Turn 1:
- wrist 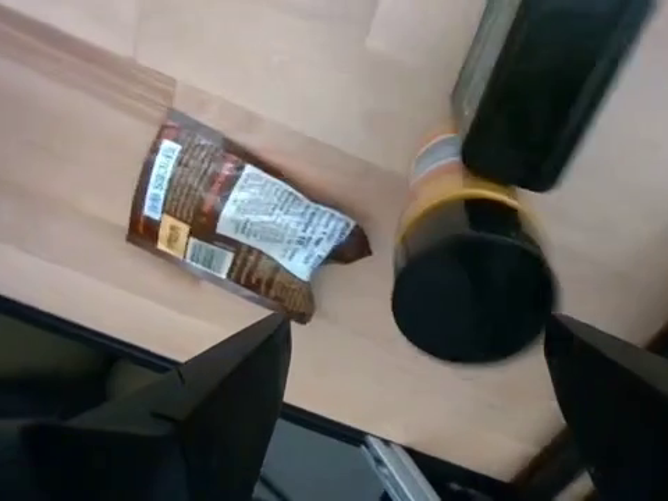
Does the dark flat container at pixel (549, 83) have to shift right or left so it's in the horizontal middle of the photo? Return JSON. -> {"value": "left"}
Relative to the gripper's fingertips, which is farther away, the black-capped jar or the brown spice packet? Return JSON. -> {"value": "brown spice packet"}
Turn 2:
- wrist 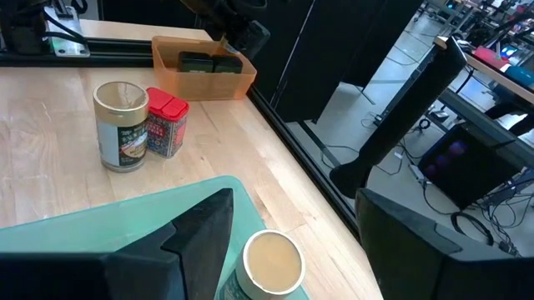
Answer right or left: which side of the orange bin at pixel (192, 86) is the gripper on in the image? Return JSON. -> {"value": "right"}
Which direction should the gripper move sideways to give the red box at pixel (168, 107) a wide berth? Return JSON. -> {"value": "right"}
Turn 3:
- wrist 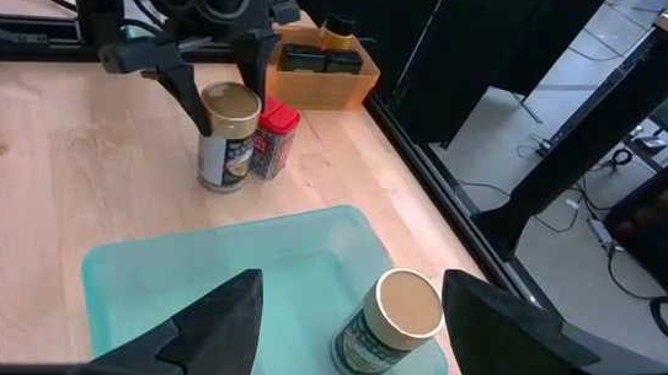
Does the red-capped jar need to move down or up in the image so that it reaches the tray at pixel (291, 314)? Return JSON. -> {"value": "down"}
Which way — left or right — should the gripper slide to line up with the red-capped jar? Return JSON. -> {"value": "left"}
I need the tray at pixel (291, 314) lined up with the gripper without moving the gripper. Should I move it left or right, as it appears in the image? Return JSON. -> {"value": "right"}
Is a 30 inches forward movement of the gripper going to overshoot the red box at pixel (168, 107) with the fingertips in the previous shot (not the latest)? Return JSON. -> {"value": true}
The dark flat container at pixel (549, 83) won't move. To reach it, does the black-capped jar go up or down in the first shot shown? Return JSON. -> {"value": "up"}
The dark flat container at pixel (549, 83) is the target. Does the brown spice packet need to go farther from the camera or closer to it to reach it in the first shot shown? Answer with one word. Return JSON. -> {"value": "closer"}
